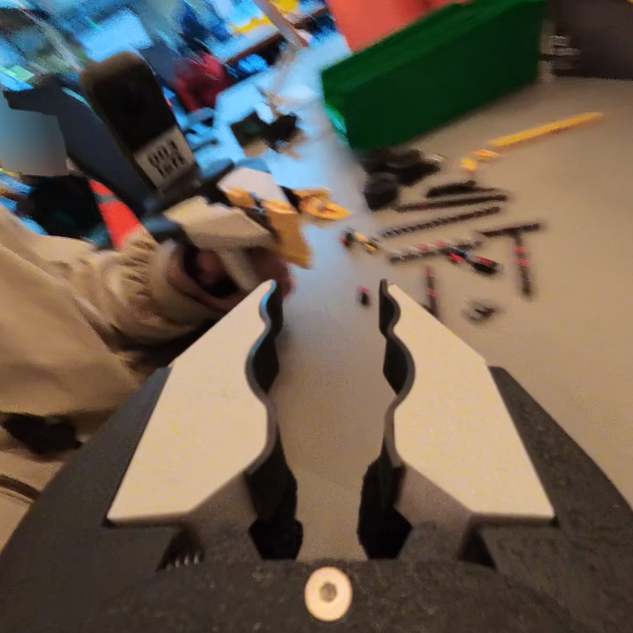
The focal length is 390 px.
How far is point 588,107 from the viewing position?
0.422 meters

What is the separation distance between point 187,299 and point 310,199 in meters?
0.267

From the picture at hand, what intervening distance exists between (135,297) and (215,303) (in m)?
0.083

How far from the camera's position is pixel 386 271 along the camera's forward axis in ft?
1.189

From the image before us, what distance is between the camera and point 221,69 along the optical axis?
2885 millimetres

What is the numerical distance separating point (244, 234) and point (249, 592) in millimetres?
172

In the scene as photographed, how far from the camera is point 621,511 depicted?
0.195 ft

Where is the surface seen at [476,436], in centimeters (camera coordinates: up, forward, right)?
(-2.3, 7.4, 3.1)

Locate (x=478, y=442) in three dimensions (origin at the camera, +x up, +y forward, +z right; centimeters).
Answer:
(-2.4, 7.2, 3.1)

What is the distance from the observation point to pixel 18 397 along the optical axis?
29.4cm

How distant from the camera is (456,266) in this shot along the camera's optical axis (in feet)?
1.069

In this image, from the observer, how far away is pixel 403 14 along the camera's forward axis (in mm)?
663

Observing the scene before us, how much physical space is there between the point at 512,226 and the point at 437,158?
0.547 ft

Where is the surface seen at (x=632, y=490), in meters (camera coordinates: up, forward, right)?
(-0.079, 0.165, 0.143)

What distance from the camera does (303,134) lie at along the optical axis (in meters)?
0.808

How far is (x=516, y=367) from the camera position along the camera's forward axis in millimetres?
235
